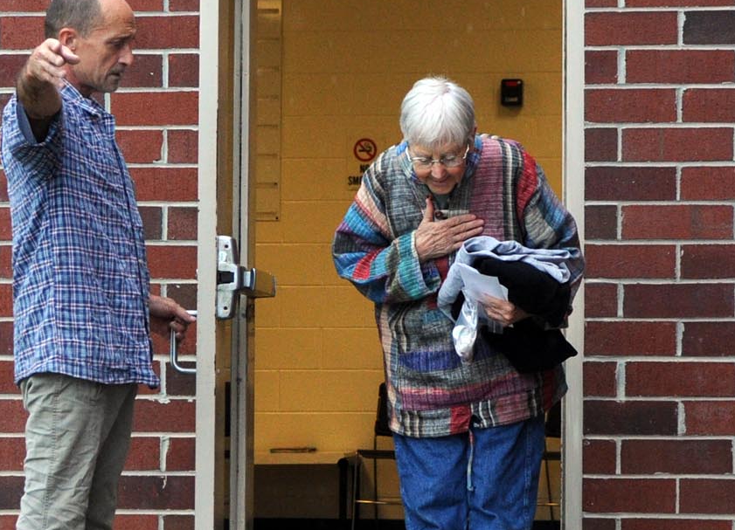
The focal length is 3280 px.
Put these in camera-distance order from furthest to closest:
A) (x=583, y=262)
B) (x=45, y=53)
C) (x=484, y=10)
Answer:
(x=484, y=10) > (x=583, y=262) > (x=45, y=53)

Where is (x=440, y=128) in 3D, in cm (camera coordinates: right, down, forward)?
(17, -32, 770)

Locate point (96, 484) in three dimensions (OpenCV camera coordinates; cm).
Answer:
(-66, 54, 805)

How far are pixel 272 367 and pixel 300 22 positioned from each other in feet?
6.55

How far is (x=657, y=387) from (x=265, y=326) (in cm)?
963

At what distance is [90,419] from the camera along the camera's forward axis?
7711 millimetres

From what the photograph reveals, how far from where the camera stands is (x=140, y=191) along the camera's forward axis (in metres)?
9.54

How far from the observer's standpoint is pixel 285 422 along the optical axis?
1871 cm

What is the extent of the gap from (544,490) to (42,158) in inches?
436

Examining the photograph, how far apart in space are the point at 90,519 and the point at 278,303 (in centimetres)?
1084

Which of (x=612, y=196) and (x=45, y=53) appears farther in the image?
(x=612, y=196)

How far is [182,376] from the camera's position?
9.50 m

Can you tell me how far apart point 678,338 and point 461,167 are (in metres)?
1.56

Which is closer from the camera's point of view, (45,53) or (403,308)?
(45,53)

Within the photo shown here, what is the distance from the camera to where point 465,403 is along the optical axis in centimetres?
814

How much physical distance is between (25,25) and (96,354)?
2.23 metres

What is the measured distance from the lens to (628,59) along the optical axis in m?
9.30

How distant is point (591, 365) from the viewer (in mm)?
9265

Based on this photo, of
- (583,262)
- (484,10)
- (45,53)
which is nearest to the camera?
(45,53)

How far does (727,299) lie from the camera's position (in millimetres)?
9191

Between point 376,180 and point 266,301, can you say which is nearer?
point 376,180

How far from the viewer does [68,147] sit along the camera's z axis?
25.1 ft

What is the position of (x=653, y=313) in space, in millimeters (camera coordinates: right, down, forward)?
(806, 138, 9228)
